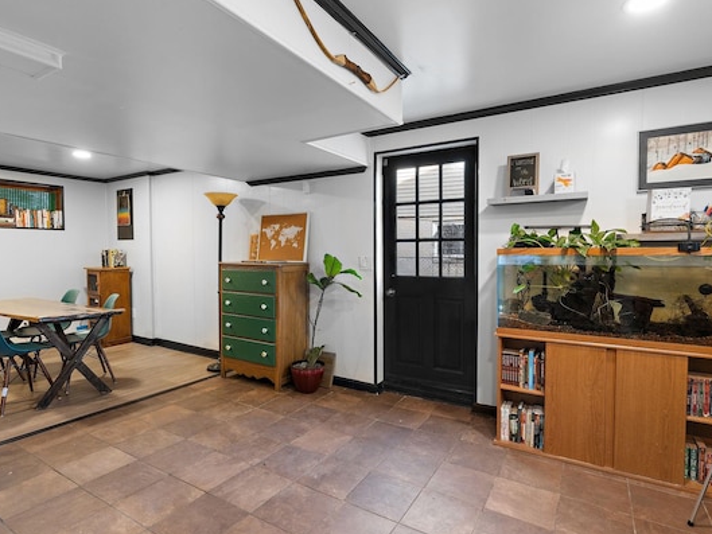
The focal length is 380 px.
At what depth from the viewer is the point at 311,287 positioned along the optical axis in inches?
160

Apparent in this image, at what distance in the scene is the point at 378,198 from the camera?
142 inches

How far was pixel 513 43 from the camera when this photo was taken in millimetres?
2088

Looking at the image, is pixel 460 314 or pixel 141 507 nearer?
pixel 141 507

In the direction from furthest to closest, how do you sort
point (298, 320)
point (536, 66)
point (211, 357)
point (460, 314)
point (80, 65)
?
1. point (211, 357)
2. point (298, 320)
3. point (460, 314)
4. point (536, 66)
5. point (80, 65)

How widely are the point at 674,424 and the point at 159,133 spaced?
3717mm

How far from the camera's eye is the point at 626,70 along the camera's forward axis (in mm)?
2355

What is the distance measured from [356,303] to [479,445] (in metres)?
1.66

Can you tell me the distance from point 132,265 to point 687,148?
6.34m

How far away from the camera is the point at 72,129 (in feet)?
8.69

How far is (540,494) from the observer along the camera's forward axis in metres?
2.07

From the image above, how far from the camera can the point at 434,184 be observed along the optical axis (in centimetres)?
341

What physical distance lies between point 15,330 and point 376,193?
3.82 m

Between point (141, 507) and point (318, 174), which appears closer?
point (141, 507)

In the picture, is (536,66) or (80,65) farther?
(536,66)

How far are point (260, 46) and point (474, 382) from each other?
2.88 m

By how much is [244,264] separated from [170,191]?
2099 mm

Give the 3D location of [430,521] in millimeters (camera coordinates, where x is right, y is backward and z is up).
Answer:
(368, -1881, -1257)

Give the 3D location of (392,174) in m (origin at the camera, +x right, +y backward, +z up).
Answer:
(0.35, -3.62, 0.88)

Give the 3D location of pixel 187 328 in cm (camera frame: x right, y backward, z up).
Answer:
(-221, -512, -82)

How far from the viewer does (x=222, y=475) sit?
2.29 m

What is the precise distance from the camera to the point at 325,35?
5.86ft

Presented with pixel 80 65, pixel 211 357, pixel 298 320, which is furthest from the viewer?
pixel 211 357
